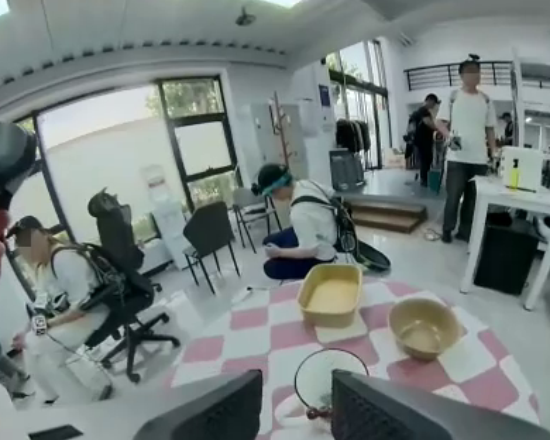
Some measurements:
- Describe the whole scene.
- A bright room with large windows holds several people, some wearing backpacks and headgear, along with chairs and a white table. In front of the dark gripper jaws is a pink and white checked surface with a yellowish rectangular tub, a round tan bowl and a clear round dish or lid on it. Behind, wooden steps lead to a raised area with a rack of dark clothes.
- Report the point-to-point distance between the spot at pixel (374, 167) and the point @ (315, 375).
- 627 cm
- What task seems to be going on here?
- The gripper seems to be reaching for or handling the clear round item on the checked surface.
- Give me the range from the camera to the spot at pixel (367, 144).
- 450 cm
